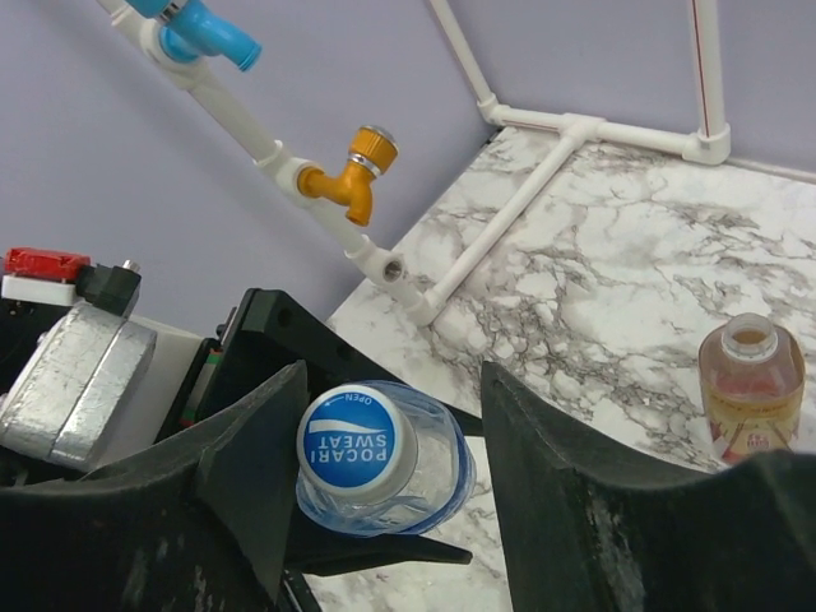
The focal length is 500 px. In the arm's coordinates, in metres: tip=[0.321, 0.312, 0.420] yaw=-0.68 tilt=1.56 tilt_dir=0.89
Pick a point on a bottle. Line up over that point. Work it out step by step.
Bottle: pixel (384, 453)
Going straight down, the gripper lands at: (449, 430)
Error right in the picture ≈ 0.001 m
Error up in the picture ≈ -0.026 m
Picture right, in the arm's axes = (cos(yaw), sin(yaw)) = (cos(-0.68), sin(-0.68)) = (0.778, -0.629)
Picture up, in the arm's axes = (-sin(yaw), cos(yaw)) = (0.629, 0.778)
Move = error right · picture right + error up · picture up = 0.001 · (0.778, -0.629) + (-0.026) · (0.629, 0.778) = (-0.016, -0.021) m
Target = tip + move = (0.321, 0.312) + (-0.016, -0.021) = (0.305, 0.291) m
Length of the move = √((-0.016)² + (-0.021)²) = 0.026 m
Lined up already (within 0.02 m)? 0.026 ≥ 0.02, so no
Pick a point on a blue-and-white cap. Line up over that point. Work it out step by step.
Blue-and-white cap: pixel (355, 436)
Going straight down, the gripper lands at: (449, 430)
Error right in the picture ≈ -0.005 m
Error up in the picture ≈ -0.024 m
Picture right, in the arm's axes = (cos(yaw), sin(yaw)) = (cos(-0.68), sin(-0.68)) = (0.778, -0.629)
Picture up, in the arm's axes = (-sin(yaw), cos(yaw)) = (0.629, 0.778)
Move = error right · picture right + error up · picture up = -0.005 · (0.778, -0.629) + (-0.024) · (0.629, 0.778) = (-0.019, -0.016) m
Target = tip + move = (0.321, 0.312) + (-0.019, -0.016) = (0.302, 0.296) m
Length of the move = √((-0.019)² + (-0.016)²) = 0.025 m
Lined up already (within 0.02 m)? 0.025 ≥ 0.02, so no
